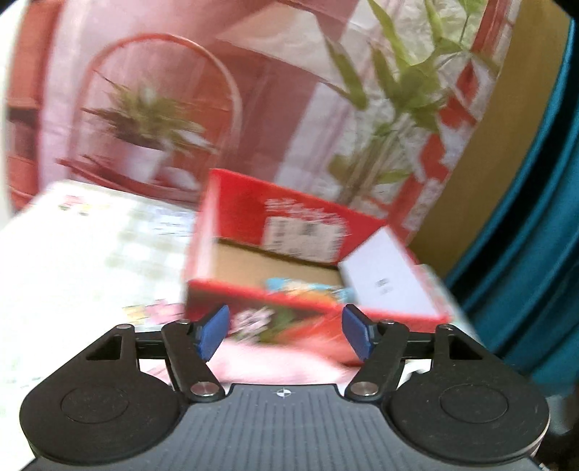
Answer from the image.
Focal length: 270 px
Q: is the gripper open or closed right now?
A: the gripper is open, with its two fingers spread apart.
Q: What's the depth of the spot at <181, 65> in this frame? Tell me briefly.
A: The camera depth at the spot at <181, 65> is 42.0 cm.
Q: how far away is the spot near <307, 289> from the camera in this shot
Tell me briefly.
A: The depth of the spot near <307, 289> is 34.5 cm.
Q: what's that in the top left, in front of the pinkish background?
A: it's a leafy green plant in a pale pot, with a round hoop-like shape around it.
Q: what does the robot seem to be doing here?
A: it looks like it's putting things into a box or taking them out.
